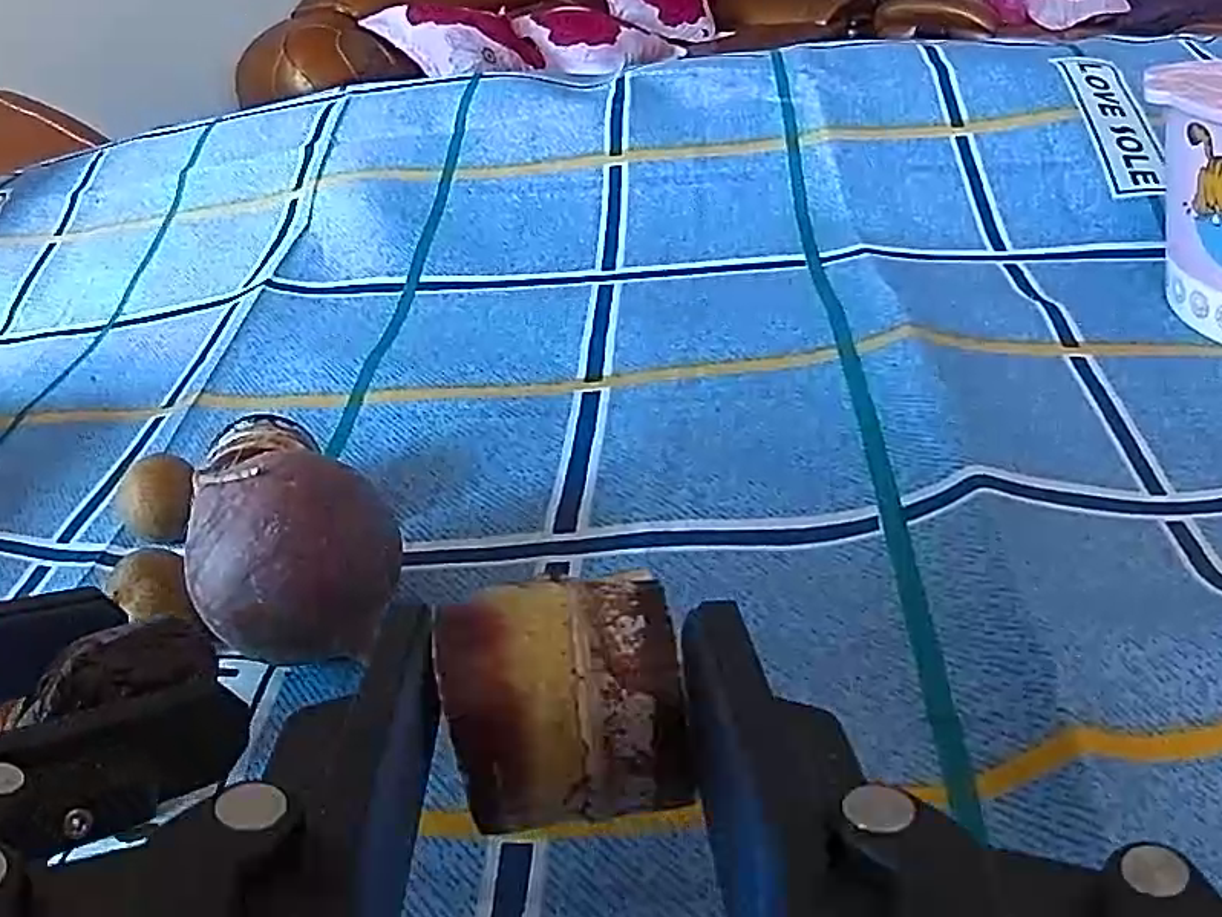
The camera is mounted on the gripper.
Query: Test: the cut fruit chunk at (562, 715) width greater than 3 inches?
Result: No.
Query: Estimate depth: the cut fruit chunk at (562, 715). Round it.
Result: It's 10 centimetres away.
